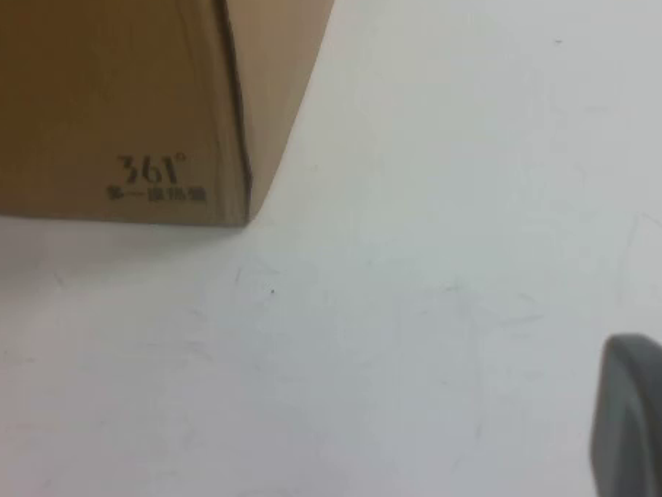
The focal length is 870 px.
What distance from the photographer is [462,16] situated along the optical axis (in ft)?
1.386

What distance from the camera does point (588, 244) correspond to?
11.96 inches

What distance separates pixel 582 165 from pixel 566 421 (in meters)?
0.118

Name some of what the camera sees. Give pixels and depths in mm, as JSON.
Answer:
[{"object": "shoe box", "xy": [44, 64], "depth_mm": 282}]

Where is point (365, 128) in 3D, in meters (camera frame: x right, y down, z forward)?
(0.014, -0.050, 0.364)

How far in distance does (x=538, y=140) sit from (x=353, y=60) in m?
0.101

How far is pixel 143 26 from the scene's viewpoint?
26.2cm

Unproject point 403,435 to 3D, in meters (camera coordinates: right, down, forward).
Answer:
(0.021, 0.054, 0.254)

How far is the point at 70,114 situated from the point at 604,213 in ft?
0.620

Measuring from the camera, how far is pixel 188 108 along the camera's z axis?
0.928 feet

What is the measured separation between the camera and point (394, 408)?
0.856ft

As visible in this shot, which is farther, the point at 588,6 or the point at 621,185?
the point at 588,6

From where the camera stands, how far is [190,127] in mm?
289

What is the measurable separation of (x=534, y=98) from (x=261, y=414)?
7.37 inches

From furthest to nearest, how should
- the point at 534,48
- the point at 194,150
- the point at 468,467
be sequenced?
the point at 534,48 > the point at 194,150 > the point at 468,467

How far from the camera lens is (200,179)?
1.007 feet

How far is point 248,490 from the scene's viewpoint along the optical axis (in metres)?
0.246
